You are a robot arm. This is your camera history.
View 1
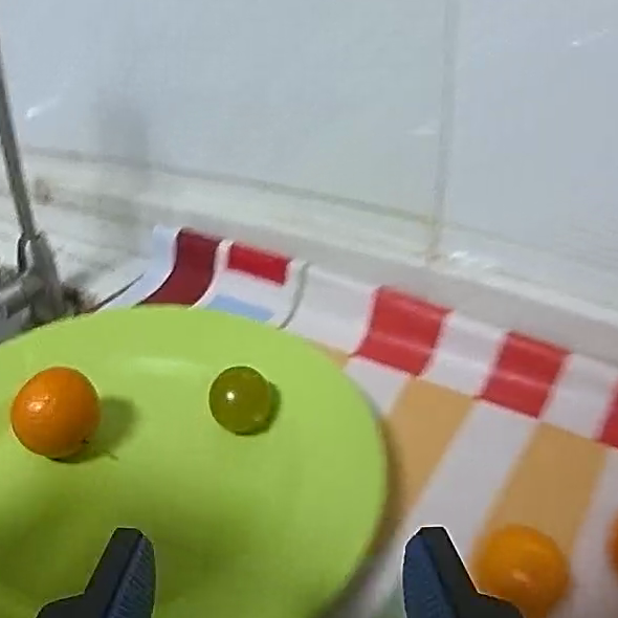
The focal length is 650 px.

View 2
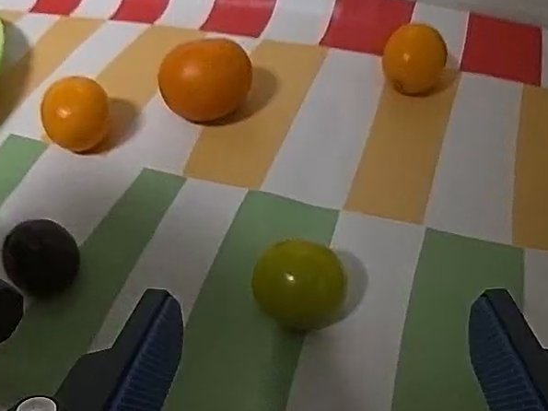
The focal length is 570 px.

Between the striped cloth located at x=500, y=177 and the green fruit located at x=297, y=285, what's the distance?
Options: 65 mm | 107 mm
107 mm

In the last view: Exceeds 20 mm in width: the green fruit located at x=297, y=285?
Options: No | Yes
Yes

